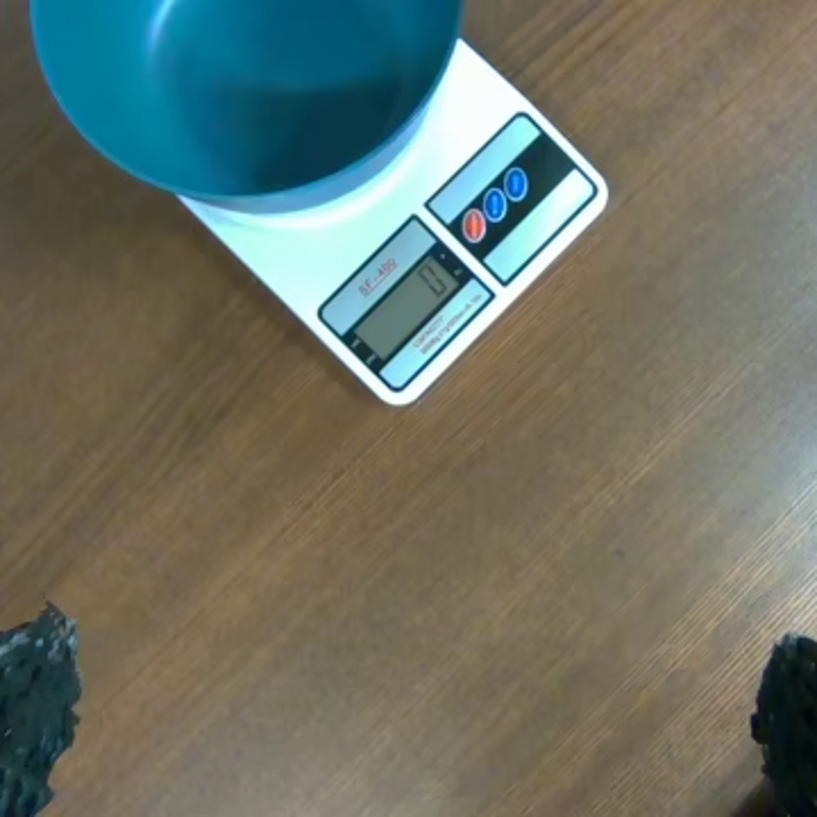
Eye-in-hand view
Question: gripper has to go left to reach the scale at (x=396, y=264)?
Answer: yep

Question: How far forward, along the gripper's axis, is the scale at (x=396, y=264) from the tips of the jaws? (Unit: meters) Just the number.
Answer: 0.277

